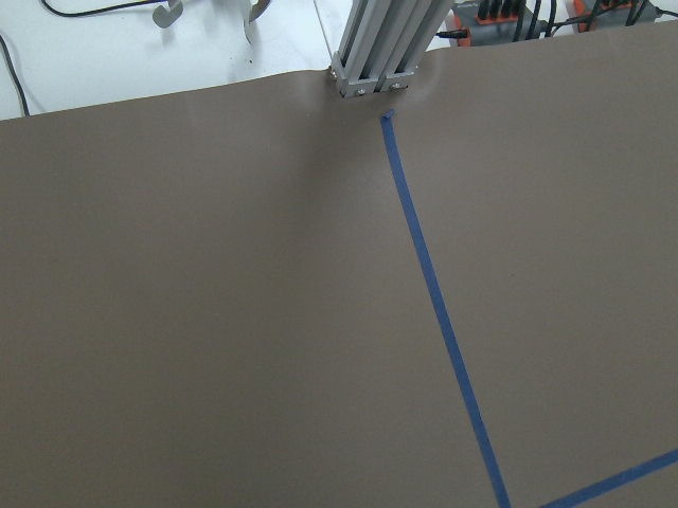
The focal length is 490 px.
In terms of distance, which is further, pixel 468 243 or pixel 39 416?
pixel 468 243

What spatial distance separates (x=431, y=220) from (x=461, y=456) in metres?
0.191

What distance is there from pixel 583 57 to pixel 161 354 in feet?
1.556

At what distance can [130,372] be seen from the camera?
1.157 ft

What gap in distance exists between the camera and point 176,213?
1.250ft

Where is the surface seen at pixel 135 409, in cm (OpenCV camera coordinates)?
(-14.5, 10.8, 34.8)

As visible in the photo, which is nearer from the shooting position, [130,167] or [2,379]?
[2,379]

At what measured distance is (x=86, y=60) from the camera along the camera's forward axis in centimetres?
49.8

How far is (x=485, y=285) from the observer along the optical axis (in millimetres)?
418

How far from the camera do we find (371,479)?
36.8 centimetres

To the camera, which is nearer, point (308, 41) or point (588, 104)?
point (588, 104)

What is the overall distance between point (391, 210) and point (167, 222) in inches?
7.08

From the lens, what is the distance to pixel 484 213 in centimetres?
43.1

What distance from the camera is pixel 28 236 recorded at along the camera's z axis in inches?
14.08

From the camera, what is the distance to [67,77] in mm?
490

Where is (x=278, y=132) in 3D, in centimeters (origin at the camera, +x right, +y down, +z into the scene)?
(-5.1, -10.3, 40.9)

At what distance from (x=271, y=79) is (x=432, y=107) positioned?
0.144 m
